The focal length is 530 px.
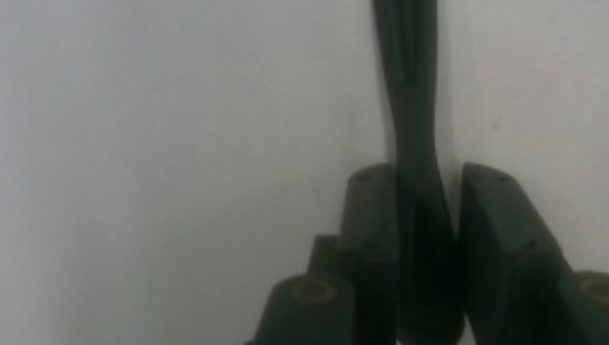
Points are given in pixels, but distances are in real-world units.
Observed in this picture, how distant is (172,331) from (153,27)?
64 mm

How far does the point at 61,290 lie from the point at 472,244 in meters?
0.088

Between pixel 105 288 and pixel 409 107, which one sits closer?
pixel 409 107

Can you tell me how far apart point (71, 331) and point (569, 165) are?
4.39 inches

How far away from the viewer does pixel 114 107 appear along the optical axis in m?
0.117

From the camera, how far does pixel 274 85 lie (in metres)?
0.111

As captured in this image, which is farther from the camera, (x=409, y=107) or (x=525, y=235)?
(x=409, y=107)

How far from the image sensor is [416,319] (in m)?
0.091

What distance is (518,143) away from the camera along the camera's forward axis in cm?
10.4

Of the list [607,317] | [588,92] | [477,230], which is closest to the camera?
[607,317]

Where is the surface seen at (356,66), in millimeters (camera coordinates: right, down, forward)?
(11, -22, 108)

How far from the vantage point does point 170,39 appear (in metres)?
0.114

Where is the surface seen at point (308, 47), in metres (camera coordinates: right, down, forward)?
(0.001, -0.026, 0.110)

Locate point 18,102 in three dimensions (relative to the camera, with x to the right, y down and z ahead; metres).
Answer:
(-0.060, -0.015, 0.120)

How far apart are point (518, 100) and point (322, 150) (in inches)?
1.65

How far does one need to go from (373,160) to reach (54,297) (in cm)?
7.5

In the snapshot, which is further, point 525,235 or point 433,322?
point 433,322

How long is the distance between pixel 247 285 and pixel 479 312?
5.3cm

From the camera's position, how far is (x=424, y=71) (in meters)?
0.094

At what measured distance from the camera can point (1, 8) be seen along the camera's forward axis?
0.394ft

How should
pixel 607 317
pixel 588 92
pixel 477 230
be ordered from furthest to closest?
pixel 588 92 → pixel 477 230 → pixel 607 317

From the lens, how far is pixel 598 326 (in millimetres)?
57

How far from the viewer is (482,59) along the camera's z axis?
10.4 centimetres
